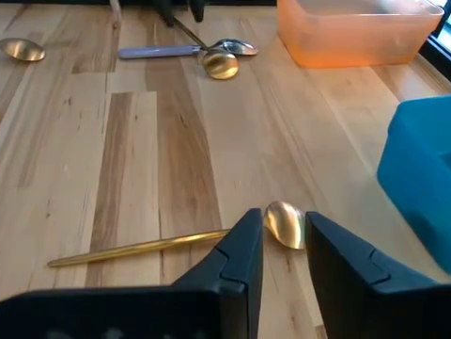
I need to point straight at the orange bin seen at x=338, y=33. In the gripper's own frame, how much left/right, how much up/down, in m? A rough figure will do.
right: 0.08 meters, up: 0.08 meters
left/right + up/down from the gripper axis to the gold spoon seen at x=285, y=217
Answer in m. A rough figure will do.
right: 0.01 meters, down: 0.05 meters
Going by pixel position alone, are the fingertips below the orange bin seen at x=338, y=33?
yes
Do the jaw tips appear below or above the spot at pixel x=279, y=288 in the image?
above
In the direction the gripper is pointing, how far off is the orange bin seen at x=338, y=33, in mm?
287 millimeters
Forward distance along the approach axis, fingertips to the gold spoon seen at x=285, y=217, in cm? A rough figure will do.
10 centimeters
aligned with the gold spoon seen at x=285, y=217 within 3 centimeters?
no
